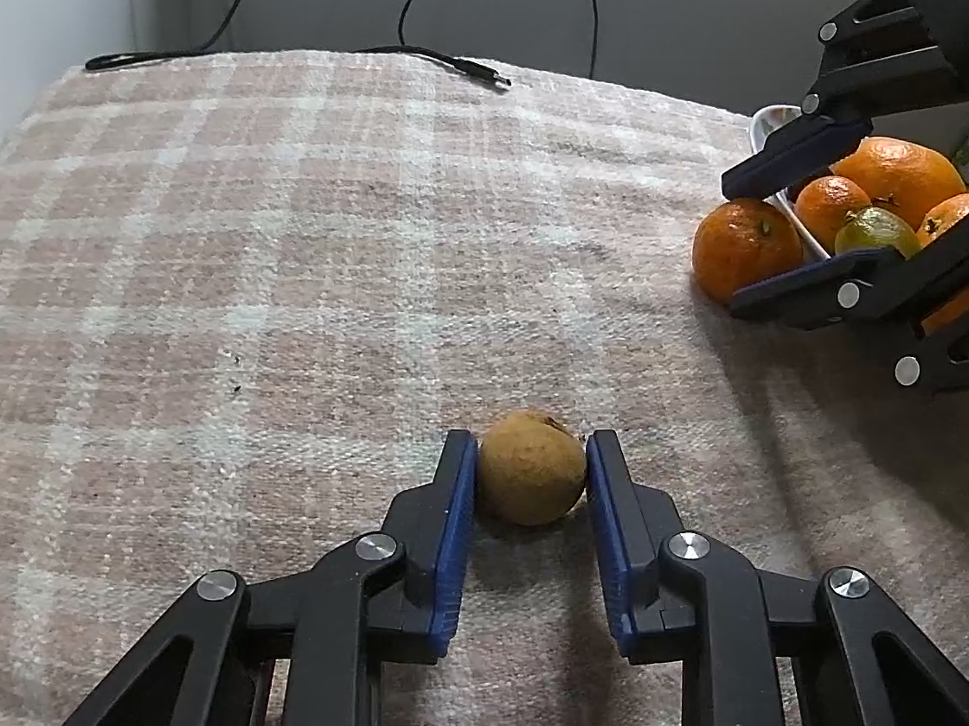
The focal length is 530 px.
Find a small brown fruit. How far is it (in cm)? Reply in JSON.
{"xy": [533, 468], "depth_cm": 10.7}
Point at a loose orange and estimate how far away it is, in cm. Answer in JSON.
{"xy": [746, 245], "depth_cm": 16.4}
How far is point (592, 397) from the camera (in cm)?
14.7
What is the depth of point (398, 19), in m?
0.456
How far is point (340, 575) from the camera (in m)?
0.070
